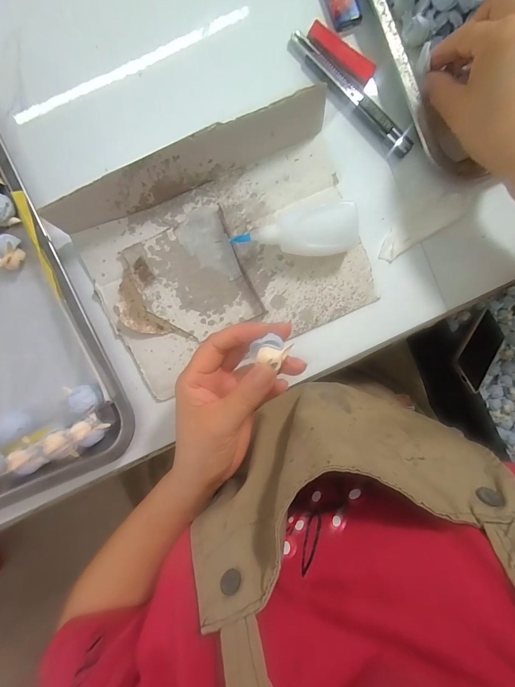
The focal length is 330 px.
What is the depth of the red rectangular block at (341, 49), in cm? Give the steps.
Opposite edges: (310, 28), (371, 78)
Physical size across the view ~ 6.7 cm
Apparent size = sqrt((371 - 310)**2 + (78 - 28)**2) = 79 px
Distance from the camera = focal length * physical size / apparent size = 330 * 6.7 / 79 = 28.0 cm
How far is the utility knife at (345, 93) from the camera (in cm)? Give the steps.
Opposite edges: (292, 33), (408, 153)
Physical size across the view ~ 14.2 cm
Apparent size = sqrt((408 - 292)**2 + (153 - 33)**2) = 167 px
Distance from the camera = focal length * physical size / apparent size = 330 * 14.2 / 167 = 28.1 cm
